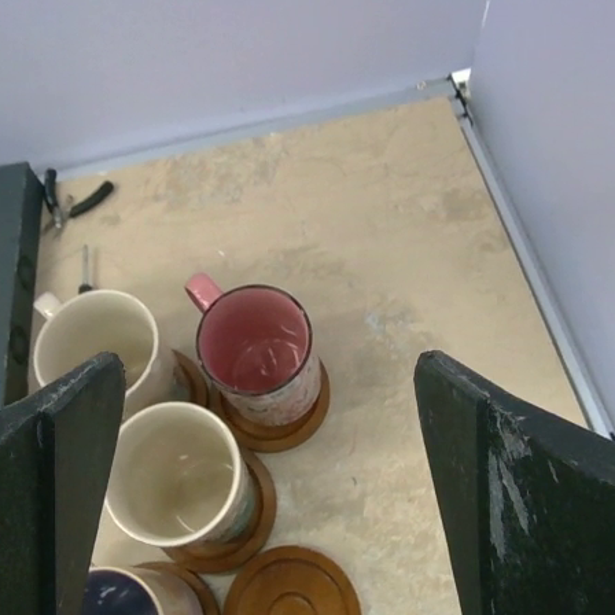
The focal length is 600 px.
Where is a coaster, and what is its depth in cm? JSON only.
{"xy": [291, 585], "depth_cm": 47.4}
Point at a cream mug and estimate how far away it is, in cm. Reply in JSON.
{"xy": [100, 321], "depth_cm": 46.6}
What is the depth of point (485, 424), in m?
0.102
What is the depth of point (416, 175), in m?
0.641
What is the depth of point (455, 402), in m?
0.119
